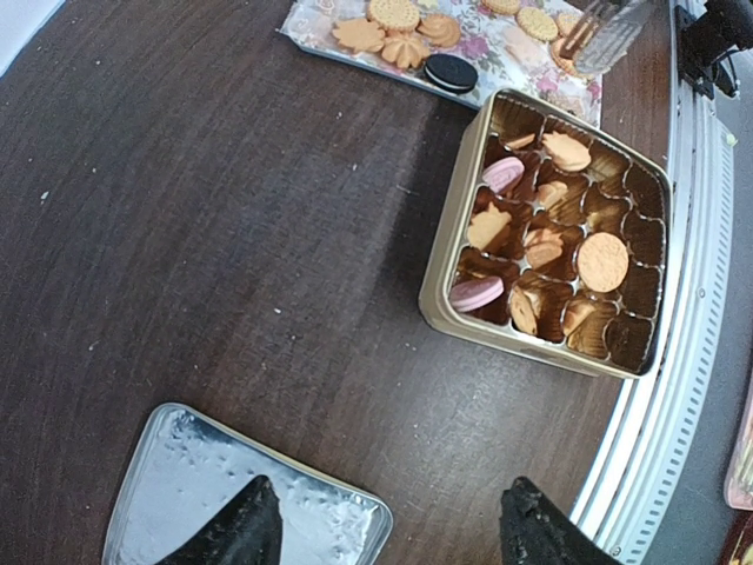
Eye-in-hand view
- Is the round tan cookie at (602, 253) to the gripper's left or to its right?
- Right
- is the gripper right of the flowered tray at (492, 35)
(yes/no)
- No
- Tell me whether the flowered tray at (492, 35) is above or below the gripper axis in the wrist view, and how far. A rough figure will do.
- Up by 7 in
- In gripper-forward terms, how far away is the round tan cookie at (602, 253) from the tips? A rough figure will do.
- 7 in
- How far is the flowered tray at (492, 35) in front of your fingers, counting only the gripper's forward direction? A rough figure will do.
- 13 in
